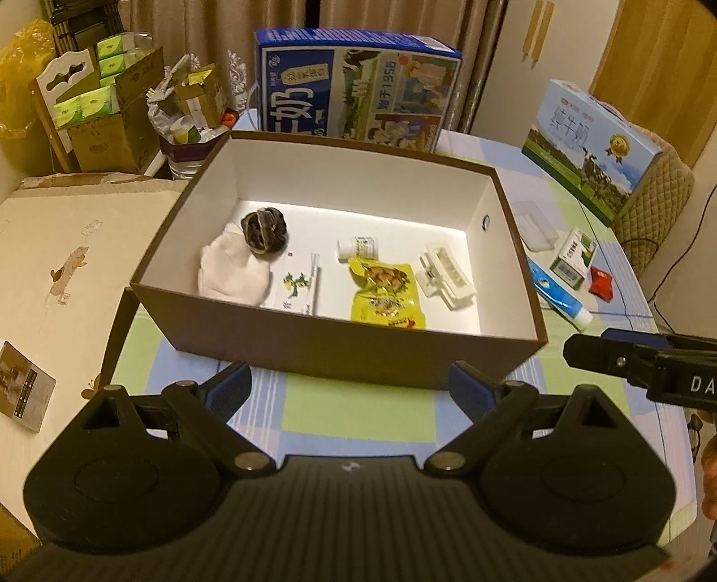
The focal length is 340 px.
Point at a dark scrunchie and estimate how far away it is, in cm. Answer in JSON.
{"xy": [263, 233], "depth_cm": 36.4}
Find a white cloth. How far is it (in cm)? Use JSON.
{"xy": [233, 273], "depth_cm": 34.0}
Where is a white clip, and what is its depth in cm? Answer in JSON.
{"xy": [445, 274], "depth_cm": 37.9}
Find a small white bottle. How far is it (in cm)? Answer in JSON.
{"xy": [358, 247], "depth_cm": 39.4}
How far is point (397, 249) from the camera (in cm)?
43.1
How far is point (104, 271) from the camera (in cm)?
67.8
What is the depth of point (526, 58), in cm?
82.8
